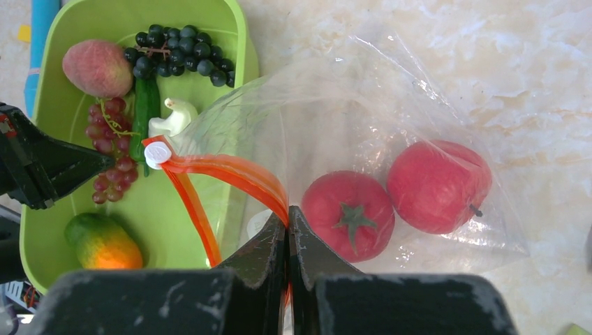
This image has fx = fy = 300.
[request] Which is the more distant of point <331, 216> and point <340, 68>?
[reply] point <340, 68>
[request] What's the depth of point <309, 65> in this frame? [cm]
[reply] about 33.5 cm
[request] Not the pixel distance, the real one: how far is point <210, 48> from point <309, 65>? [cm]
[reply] about 11.4 cm
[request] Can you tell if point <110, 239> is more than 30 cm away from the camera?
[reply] yes
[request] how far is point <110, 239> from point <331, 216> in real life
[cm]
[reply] about 28.1 cm
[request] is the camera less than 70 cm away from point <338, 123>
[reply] yes
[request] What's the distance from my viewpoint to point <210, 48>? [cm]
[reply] about 34.0 cm
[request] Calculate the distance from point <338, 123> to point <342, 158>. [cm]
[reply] about 3.9 cm
